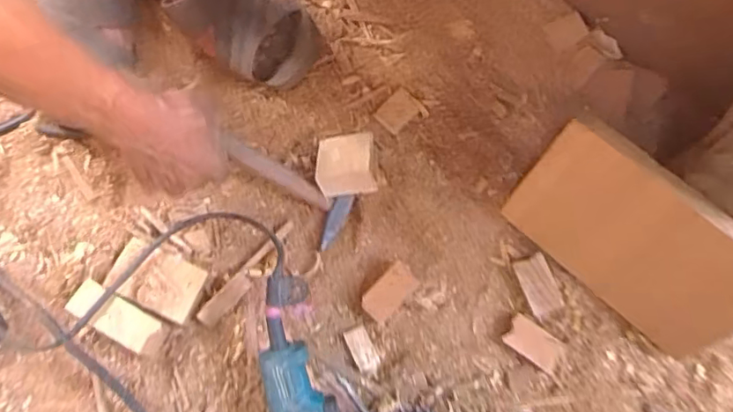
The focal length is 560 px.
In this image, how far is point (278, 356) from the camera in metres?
0.517

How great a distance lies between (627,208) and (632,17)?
0.741ft

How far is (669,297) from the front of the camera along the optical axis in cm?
54.4

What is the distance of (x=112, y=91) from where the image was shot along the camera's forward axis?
0.418 metres

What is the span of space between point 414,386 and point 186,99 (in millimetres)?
362

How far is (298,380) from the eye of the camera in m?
0.520

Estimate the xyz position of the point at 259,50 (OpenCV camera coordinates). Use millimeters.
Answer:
(-130, -189, 681)

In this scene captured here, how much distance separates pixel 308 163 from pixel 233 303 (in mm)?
176

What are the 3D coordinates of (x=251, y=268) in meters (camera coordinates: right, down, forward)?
(-0.126, 0.069, 0.614)

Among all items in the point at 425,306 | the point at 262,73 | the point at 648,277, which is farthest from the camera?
the point at 262,73

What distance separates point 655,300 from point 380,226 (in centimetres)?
29.2

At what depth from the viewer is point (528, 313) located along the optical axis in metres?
0.602

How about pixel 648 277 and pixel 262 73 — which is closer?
pixel 648 277

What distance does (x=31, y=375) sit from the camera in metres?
0.593

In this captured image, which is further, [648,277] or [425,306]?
[425,306]

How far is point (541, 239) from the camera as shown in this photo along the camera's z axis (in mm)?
610

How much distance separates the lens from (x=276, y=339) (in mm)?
521

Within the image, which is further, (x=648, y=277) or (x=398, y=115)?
(x=398, y=115)

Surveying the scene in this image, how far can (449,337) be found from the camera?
608 mm

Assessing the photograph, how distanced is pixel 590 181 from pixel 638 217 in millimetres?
53

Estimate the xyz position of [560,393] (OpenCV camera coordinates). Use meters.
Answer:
(0.202, 0.195, 0.584)

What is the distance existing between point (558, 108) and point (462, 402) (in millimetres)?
351

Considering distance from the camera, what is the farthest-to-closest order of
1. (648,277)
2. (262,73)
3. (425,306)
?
(262,73), (425,306), (648,277)
